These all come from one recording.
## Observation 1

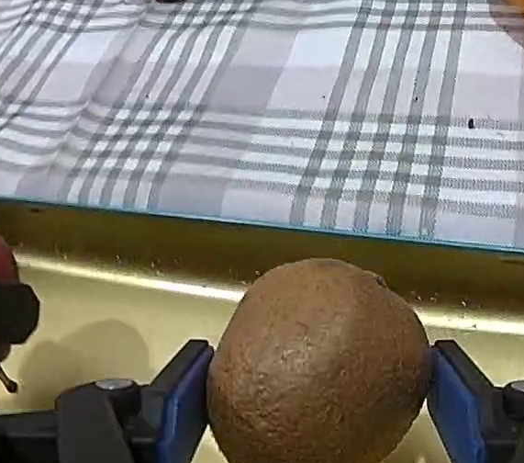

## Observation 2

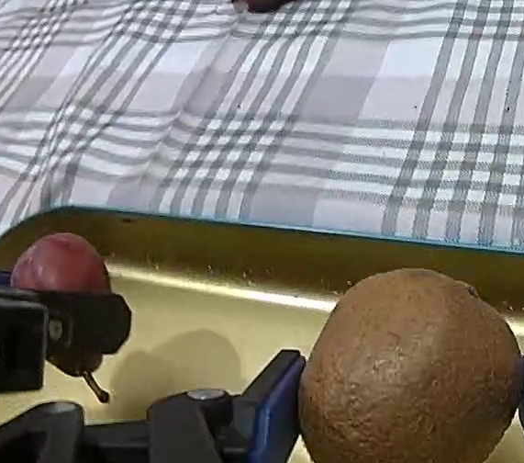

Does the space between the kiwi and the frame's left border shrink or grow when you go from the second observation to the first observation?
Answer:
Shrink.
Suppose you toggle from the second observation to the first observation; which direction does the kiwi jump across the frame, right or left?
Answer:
Left.
